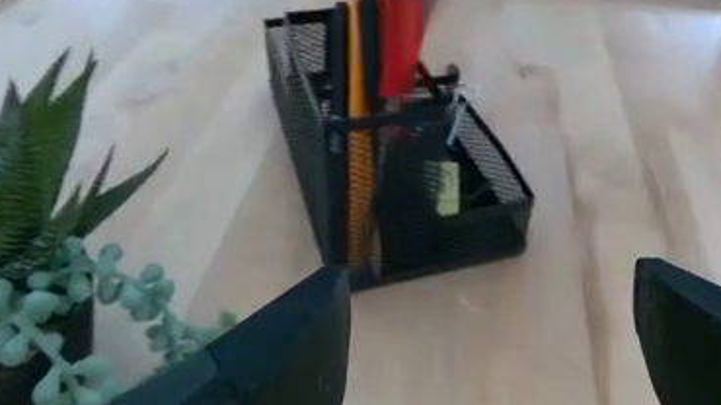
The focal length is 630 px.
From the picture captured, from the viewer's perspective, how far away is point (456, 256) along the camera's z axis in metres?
0.315

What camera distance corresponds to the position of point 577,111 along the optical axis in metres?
0.430

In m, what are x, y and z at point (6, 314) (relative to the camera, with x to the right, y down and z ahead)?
(-0.112, 0.035, 0.214)

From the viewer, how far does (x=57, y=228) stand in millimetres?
227

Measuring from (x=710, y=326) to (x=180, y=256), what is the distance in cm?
28.8

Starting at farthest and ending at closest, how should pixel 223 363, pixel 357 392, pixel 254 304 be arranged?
pixel 254 304 > pixel 357 392 > pixel 223 363

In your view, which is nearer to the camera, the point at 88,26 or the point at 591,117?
the point at 591,117

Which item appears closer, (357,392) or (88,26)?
(357,392)

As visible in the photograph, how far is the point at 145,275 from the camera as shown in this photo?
0.243 meters

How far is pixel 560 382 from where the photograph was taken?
0.269 metres

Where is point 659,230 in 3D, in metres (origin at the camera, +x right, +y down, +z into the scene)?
(0.167, 0.016, 0.337)

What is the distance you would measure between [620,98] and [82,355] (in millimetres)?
378

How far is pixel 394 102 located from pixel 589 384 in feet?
0.491

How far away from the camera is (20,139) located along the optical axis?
0.710ft

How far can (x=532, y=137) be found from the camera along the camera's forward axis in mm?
407

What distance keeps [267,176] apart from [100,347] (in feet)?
0.438

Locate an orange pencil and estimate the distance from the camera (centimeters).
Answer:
(355, 69), 27.3 centimeters

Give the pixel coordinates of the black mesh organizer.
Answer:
[410, 197]

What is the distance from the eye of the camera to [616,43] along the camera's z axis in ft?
1.670
